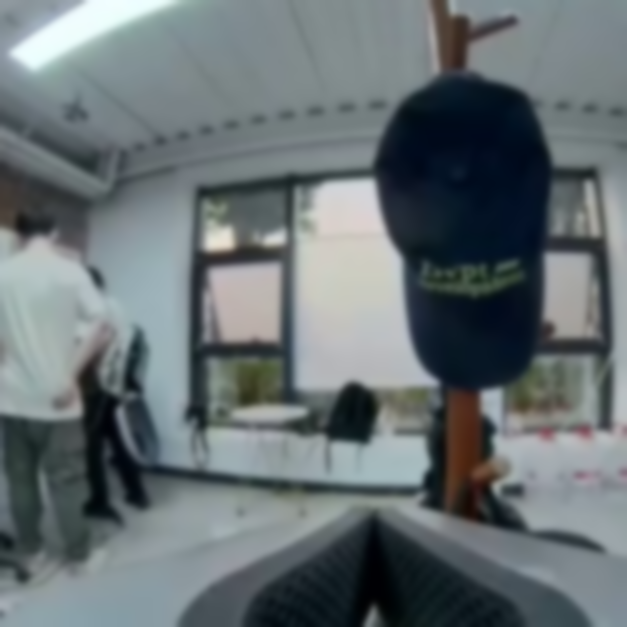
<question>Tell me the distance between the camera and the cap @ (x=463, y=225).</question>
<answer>I'd estimate 25.6 centimetres.</answer>
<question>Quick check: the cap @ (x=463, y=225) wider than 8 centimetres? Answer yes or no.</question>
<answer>yes</answer>
